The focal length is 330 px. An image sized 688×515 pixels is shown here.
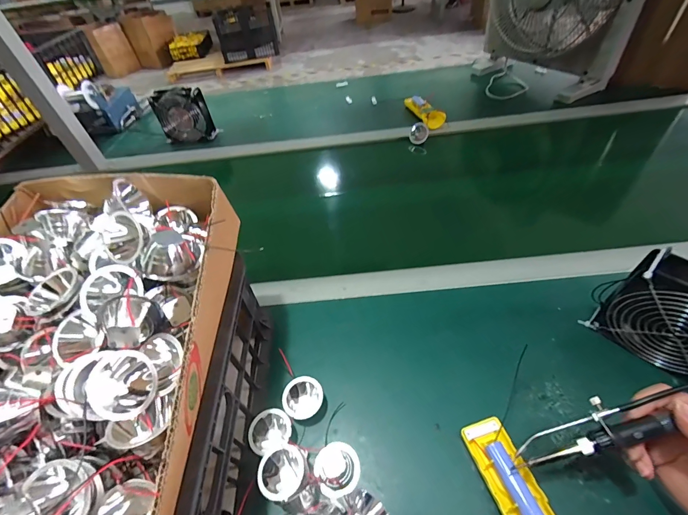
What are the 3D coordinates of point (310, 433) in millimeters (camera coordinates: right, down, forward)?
(-38, 200, 373)

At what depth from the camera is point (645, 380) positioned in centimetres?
36.9

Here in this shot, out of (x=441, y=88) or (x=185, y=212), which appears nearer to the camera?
(x=185, y=212)

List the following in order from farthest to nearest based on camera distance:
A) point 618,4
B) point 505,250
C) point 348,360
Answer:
1. point 505,250
2. point 618,4
3. point 348,360

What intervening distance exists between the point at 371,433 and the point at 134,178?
371 mm

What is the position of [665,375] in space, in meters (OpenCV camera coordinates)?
(0.365, 0.134, 0.373)

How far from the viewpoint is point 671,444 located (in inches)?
11.21

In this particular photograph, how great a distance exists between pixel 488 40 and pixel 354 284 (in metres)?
0.900

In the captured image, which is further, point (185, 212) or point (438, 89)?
point (438, 89)

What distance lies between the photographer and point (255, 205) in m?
1.000

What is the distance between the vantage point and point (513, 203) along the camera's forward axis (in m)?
1.167

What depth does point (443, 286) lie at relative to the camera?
1.625 feet

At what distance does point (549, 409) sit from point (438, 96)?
3.316ft

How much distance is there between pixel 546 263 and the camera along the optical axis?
0.514 meters

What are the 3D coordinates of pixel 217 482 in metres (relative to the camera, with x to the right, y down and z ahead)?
(-0.108, 0.193, 0.281)

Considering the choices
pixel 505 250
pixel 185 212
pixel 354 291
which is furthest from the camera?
pixel 505 250

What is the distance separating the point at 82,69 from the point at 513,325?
1.281 metres

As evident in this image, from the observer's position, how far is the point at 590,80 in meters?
0.783

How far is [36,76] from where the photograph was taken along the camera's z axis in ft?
2.102

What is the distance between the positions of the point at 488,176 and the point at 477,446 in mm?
1061

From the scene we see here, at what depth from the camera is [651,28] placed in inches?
29.60

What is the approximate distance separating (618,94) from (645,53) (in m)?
0.091

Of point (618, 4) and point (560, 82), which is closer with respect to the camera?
point (618, 4)
